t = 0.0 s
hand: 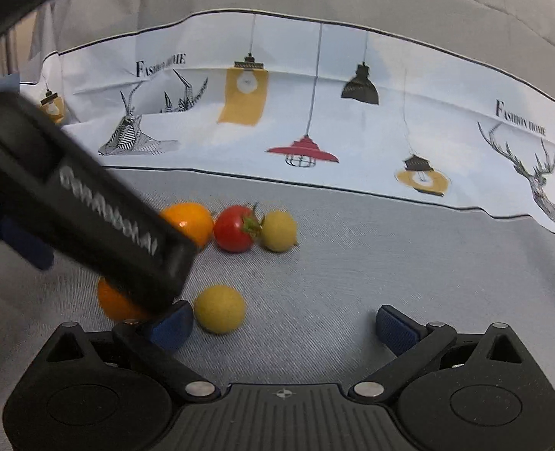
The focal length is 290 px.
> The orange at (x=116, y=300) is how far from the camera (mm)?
126
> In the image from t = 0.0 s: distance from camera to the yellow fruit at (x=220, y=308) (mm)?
136
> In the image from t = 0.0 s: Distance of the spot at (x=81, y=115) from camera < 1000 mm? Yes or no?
Yes
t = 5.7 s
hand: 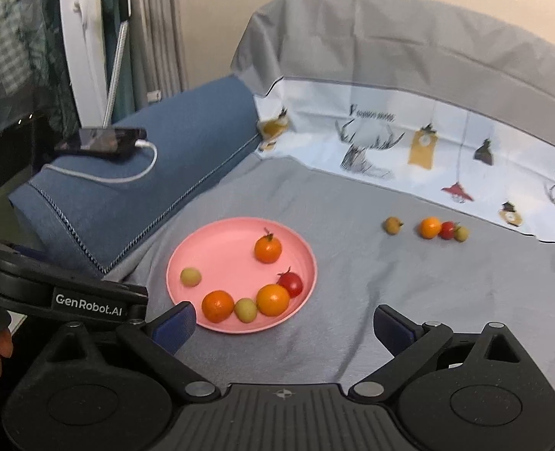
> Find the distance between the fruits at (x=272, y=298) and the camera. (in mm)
322
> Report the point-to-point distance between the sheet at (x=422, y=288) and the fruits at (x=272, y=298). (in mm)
213
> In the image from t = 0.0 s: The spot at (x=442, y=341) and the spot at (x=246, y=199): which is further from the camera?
spot at (x=246, y=199)
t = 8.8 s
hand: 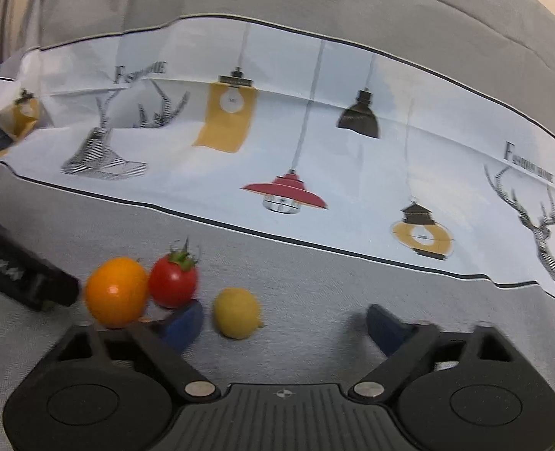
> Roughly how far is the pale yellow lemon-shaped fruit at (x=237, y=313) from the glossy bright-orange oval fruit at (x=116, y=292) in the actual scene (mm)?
63
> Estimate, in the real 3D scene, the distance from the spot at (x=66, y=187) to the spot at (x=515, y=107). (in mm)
604
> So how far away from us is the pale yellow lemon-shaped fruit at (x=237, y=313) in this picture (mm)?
136
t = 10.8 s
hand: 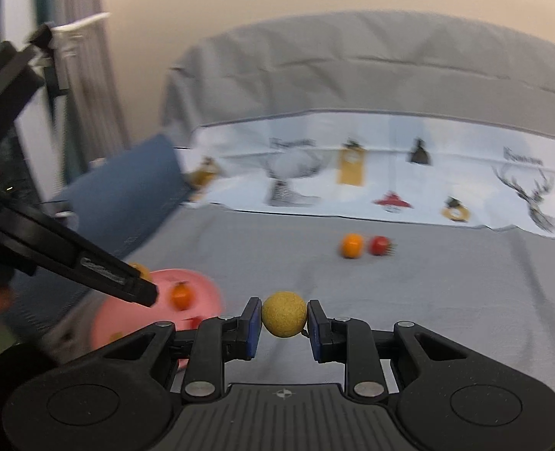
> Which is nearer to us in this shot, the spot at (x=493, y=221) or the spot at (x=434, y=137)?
spot at (x=493, y=221)
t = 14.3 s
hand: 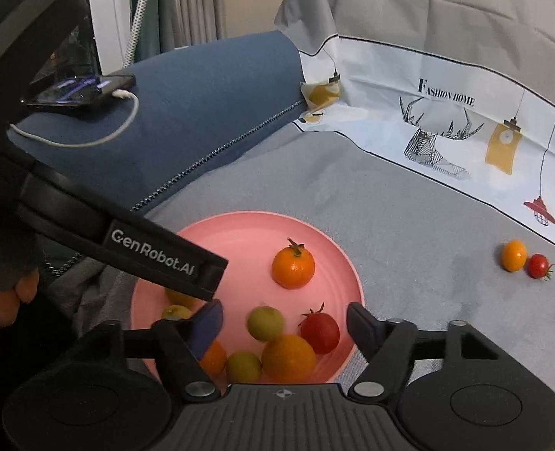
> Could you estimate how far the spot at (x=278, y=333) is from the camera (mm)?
220
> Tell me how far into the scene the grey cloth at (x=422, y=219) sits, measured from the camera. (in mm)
330
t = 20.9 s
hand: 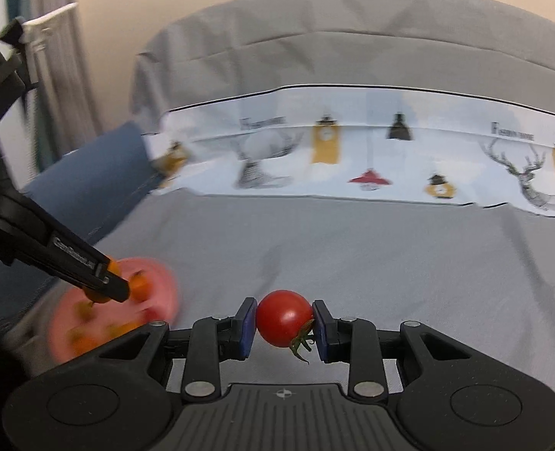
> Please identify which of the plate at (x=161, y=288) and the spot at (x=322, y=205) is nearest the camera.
plate at (x=161, y=288)
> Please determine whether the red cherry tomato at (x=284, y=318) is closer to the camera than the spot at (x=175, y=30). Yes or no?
Yes
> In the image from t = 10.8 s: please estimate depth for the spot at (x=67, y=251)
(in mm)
92
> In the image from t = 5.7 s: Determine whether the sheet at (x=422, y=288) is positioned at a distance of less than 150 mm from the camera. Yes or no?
No
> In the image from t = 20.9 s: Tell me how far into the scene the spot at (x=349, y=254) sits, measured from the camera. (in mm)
377
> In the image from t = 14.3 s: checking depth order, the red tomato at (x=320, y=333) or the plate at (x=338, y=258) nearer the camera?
red tomato
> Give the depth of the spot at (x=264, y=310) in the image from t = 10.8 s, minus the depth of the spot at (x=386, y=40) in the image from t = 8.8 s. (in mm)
-170
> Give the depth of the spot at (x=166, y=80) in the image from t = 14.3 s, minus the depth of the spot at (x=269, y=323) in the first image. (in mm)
154
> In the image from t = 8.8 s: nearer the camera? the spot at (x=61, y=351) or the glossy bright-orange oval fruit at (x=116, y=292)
spot at (x=61, y=351)
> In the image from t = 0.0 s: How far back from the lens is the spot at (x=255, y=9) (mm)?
323
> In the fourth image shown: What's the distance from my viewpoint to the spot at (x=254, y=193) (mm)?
671
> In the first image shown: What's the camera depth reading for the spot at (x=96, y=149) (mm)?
330
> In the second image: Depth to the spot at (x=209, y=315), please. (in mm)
313
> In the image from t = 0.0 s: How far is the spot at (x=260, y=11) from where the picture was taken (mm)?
325
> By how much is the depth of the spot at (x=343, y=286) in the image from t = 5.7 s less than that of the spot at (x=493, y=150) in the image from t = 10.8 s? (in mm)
164
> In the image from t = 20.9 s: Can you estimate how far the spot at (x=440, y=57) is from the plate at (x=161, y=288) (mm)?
702
